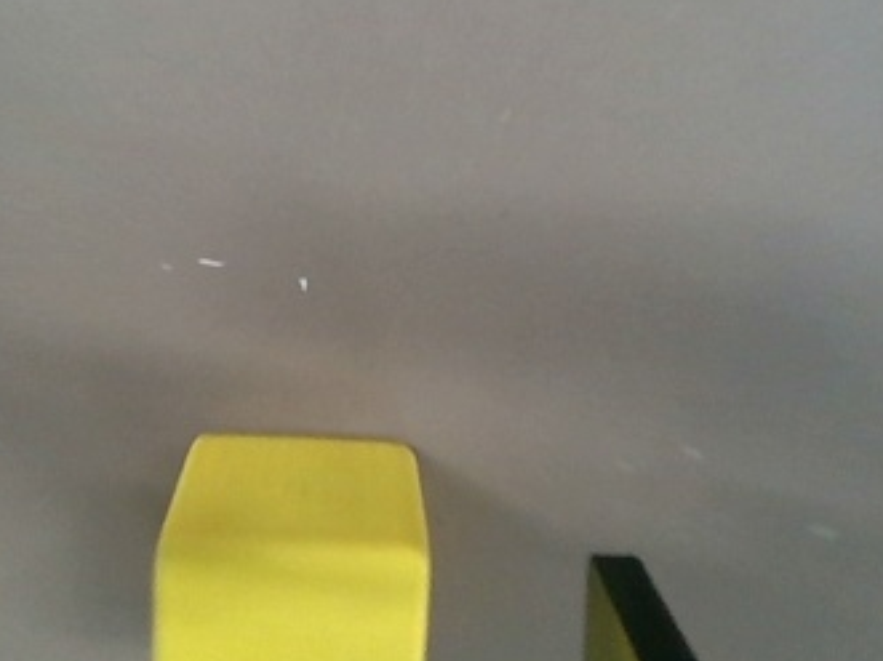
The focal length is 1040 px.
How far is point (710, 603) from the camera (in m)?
0.234
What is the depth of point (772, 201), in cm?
21.6
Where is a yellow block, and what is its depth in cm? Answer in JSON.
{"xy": [292, 566], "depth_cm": 18.0}
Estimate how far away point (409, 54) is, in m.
0.211
